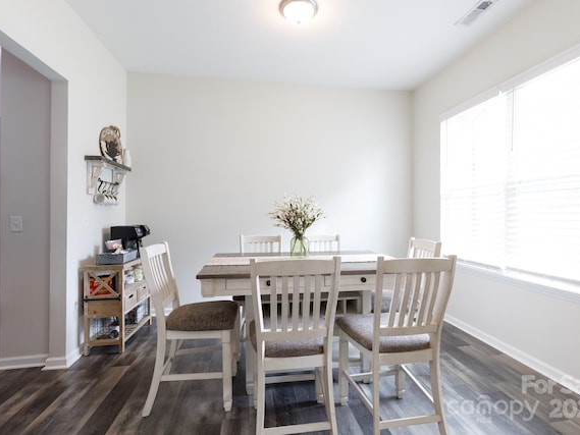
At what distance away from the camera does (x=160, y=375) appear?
1771 millimetres

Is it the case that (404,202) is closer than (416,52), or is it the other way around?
(416,52)

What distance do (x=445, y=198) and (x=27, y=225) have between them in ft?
12.7

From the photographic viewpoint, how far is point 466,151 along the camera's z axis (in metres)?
2.98

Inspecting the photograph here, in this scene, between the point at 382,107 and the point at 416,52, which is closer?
the point at 416,52

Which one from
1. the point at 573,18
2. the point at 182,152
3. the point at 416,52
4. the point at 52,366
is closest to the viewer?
the point at 573,18

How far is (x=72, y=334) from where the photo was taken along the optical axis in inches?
97.2

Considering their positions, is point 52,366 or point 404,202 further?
point 404,202

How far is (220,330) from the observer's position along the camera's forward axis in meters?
1.80

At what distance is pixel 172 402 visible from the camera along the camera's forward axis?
1.90m

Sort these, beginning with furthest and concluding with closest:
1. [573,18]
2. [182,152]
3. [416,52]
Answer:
[182,152], [416,52], [573,18]

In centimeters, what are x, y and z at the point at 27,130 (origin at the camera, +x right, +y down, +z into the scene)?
(-201, -66, 237)

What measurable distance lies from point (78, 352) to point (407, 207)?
3754 mm

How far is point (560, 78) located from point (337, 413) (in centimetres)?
272

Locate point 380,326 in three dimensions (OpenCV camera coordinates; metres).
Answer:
(0.46, 0.55, 1.48)

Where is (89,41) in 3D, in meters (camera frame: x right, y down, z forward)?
(-1.74, -1.54, 2.67)

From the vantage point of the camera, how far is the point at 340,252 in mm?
2850

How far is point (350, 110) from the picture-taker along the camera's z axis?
3.74 meters

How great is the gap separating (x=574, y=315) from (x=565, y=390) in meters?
0.51

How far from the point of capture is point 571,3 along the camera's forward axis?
1.95 metres

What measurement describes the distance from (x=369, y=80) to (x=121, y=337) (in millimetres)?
3696

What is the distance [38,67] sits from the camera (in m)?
2.17

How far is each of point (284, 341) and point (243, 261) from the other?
85 centimetres
